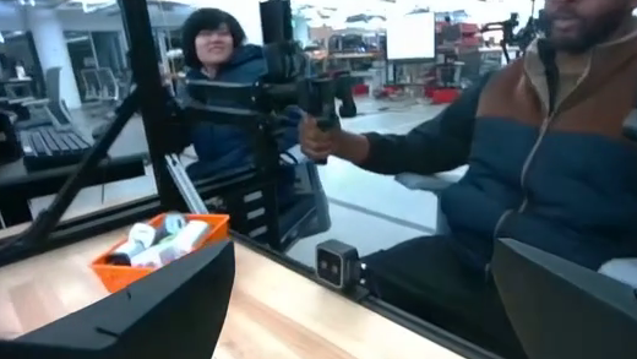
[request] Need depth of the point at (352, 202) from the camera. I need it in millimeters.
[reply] about 2899 millimeters
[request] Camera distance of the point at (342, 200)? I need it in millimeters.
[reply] about 2961 millimeters
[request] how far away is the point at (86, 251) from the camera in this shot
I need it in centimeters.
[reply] about 61.6 centimeters
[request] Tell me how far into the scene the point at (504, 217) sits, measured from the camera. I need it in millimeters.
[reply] about 621 millimeters
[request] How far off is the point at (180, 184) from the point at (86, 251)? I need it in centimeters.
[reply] about 18.2 centimeters
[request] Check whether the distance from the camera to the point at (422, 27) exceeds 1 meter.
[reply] yes
